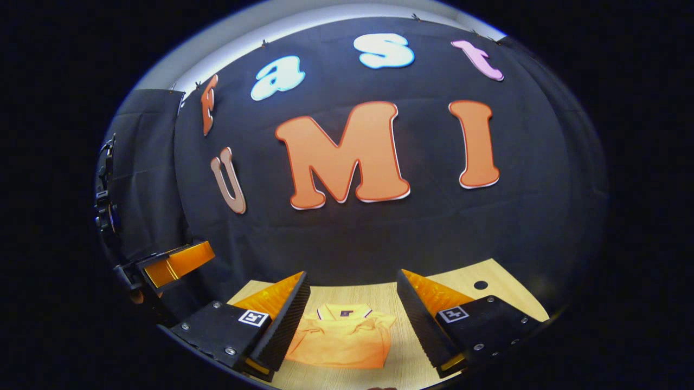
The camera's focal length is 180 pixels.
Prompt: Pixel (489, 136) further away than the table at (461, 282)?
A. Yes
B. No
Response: B

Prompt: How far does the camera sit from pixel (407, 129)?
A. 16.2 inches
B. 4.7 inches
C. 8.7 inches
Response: A

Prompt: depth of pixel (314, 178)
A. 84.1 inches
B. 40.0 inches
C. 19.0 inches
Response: C

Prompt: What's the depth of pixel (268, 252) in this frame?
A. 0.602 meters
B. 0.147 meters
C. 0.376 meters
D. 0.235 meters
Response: A

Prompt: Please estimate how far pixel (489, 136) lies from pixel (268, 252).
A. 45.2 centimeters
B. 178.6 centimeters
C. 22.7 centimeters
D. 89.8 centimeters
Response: D

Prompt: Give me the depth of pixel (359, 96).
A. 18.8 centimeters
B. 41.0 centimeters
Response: B

